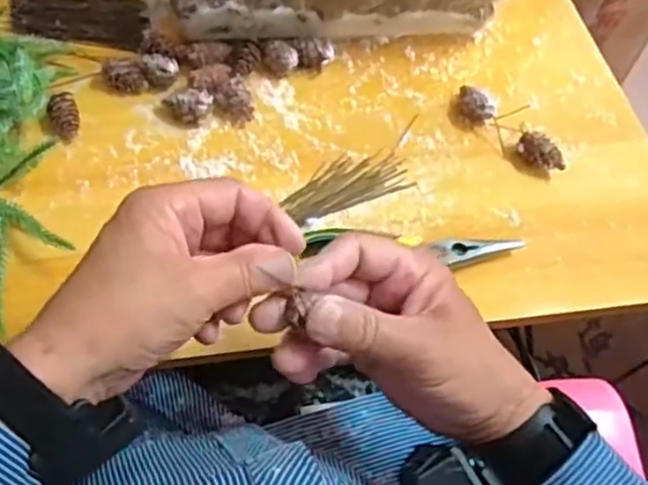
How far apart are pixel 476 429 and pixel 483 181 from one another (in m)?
0.208

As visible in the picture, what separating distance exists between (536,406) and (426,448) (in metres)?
0.059

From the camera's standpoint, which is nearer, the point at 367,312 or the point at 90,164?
the point at 367,312

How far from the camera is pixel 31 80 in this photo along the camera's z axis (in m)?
0.453

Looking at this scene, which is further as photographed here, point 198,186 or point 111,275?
point 198,186

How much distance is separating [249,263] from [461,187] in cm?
23.5

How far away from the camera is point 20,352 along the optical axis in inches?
10.96

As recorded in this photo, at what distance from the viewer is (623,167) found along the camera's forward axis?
55.1 cm

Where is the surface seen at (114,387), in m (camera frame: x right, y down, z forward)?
(-0.093, 0.065, 0.307)

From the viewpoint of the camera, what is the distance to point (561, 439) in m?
0.362

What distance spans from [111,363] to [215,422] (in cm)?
16.8

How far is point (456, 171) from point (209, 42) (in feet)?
0.677

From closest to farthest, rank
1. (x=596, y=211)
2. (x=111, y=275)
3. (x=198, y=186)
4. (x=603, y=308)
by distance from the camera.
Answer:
1. (x=111, y=275)
2. (x=198, y=186)
3. (x=603, y=308)
4. (x=596, y=211)

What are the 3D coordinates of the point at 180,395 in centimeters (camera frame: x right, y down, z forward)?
(-9.1, 9.7, 43.9)

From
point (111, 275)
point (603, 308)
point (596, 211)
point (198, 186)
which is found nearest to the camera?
point (111, 275)

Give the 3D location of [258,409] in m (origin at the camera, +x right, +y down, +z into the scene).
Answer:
(-0.044, 0.112, 0.475)

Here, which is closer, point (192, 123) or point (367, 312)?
point (367, 312)

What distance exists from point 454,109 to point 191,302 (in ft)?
1.038

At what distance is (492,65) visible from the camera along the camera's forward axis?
1.893 ft

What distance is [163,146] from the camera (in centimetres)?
49.4

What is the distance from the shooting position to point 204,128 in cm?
50.8

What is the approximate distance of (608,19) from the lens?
106.4cm

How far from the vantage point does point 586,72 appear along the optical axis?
58.7 cm
